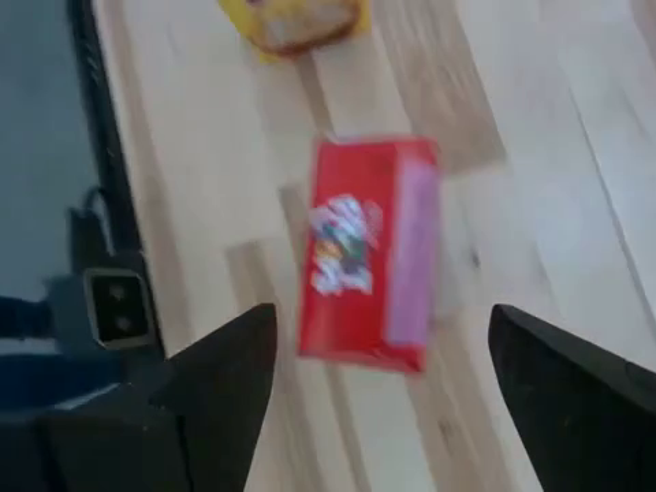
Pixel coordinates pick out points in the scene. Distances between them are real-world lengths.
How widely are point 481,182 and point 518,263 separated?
0.162 ft

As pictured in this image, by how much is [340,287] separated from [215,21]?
0.24m

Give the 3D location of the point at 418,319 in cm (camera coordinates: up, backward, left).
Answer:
(-2.2, -13.0, -2.7)

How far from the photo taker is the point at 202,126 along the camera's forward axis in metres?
0.29

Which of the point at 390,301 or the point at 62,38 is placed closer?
the point at 390,301

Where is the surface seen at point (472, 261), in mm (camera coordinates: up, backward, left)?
(-9, -245, -81)

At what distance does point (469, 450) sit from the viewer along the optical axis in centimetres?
23.5

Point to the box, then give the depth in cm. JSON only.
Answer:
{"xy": [366, 253], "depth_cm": 13.2}

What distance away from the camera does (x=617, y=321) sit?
8.83 inches

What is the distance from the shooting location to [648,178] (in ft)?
0.75

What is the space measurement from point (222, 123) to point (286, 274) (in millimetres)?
107

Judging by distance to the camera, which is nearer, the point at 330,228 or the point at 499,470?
the point at 330,228

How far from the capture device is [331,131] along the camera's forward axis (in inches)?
10.67

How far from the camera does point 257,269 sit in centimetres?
27.4

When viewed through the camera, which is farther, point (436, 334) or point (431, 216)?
point (436, 334)

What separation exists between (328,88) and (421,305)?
0.610 feet

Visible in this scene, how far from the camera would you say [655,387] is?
6.4 cm

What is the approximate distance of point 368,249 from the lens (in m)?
0.13
